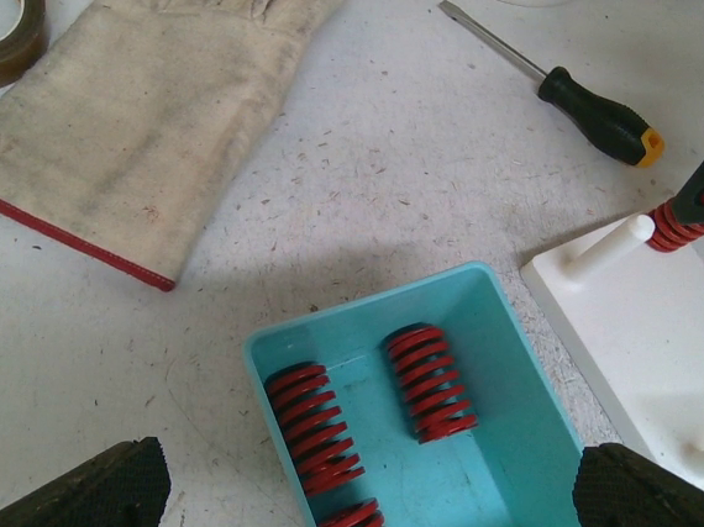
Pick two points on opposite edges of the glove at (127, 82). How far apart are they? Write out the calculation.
Real span ~ 13.2 cm
Opposite edges: (56, 40), (250, 156)
Span in the image = sqrt((250 - 56)**2 + (156 - 40)**2) = 226 px
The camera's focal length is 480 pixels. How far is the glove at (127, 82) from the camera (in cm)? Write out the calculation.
Depth = focal length * real span / span in the image = 480 * 13.2 / 226 = 28.0 cm
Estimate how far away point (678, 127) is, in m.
0.383
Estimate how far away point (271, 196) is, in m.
0.278
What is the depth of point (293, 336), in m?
0.190
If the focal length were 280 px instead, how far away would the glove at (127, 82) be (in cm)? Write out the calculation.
Depth = focal length * real span / span in the image = 280 * 13.2 / 226 = 16.4 cm
